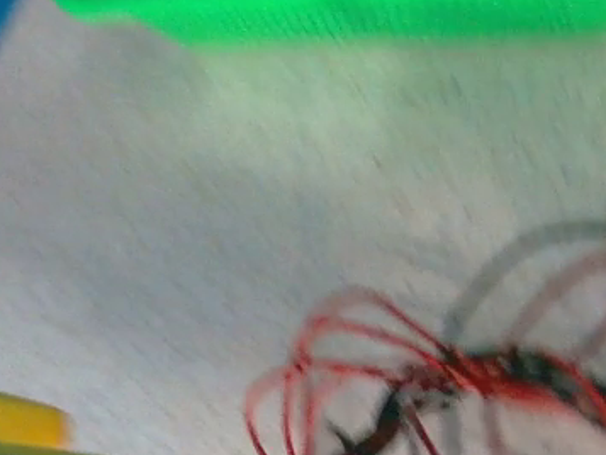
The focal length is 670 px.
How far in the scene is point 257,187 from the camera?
1.301ft

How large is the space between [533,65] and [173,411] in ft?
0.874

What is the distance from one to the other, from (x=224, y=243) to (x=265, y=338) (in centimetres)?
6.7

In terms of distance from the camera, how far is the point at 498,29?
1.103ft

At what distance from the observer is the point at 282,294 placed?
0.363 m

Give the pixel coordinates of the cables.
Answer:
(528,387)

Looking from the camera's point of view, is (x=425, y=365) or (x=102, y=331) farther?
(x=102, y=331)

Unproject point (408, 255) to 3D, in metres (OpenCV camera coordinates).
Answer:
(0.053, 0.014, 0.338)

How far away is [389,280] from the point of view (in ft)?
1.109

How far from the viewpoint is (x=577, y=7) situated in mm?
297

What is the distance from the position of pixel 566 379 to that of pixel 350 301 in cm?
10.9

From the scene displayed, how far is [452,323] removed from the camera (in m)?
0.316

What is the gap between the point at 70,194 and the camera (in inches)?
18.54

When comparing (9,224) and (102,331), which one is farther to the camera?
(9,224)

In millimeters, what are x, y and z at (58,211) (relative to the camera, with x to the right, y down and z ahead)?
(-175, -11, 470)

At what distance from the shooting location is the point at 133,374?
390 mm

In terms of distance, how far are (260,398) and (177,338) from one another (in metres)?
0.068

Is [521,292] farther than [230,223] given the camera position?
No
